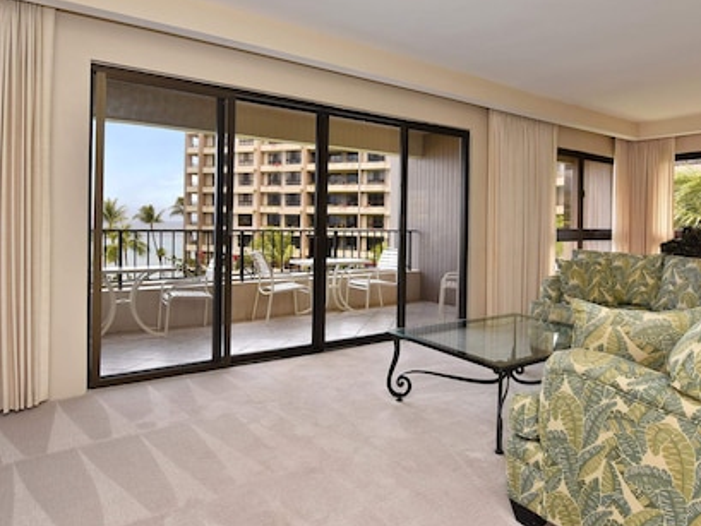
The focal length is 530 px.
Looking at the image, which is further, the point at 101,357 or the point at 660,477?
the point at 101,357

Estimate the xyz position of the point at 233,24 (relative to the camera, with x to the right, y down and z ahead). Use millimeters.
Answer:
(-776, -1601, 3481)

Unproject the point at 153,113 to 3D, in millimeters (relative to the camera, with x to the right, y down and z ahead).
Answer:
(-1354, -1036, 3653)

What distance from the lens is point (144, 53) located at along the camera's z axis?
3424 mm

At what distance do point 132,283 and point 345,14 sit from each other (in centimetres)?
243

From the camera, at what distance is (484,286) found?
565 cm

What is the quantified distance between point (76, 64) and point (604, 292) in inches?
168

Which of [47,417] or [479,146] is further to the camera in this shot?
[479,146]

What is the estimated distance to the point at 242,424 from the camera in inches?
117

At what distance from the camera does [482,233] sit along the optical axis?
5594mm

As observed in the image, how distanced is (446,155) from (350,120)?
1.24 metres

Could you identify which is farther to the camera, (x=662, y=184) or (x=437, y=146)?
(x=662, y=184)

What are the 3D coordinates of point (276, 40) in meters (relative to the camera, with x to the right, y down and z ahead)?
(-0.52, -1.58, 3.66)

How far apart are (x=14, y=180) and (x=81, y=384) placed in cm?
130

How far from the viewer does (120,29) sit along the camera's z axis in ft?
11.0

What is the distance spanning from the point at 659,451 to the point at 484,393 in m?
1.96

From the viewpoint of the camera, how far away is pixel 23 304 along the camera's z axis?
312cm

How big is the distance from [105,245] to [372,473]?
2.30 m

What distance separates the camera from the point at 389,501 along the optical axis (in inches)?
86.7

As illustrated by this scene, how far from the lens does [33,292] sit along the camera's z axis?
3.16 m

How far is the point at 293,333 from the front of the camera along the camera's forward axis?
480 centimetres

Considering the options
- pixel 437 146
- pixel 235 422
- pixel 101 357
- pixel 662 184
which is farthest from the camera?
pixel 662 184

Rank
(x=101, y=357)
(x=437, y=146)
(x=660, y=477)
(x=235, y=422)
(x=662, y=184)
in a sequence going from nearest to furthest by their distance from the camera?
1. (x=660, y=477)
2. (x=235, y=422)
3. (x=101, y=357)
4. (x=437, y=146)
5. (x=662, y=184)
